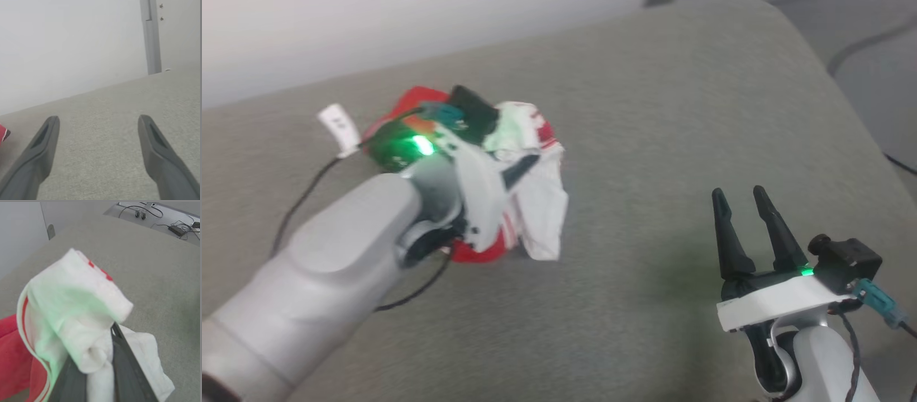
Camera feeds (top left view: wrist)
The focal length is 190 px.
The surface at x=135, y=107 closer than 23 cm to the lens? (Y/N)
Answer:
N.
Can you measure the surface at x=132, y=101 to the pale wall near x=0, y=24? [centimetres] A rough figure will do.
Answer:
42 cm.
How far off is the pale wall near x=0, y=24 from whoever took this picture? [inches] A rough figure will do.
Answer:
20 in.
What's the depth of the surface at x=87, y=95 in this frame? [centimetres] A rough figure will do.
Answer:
45 cm.
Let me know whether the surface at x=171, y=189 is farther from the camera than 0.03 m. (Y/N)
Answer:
Y.
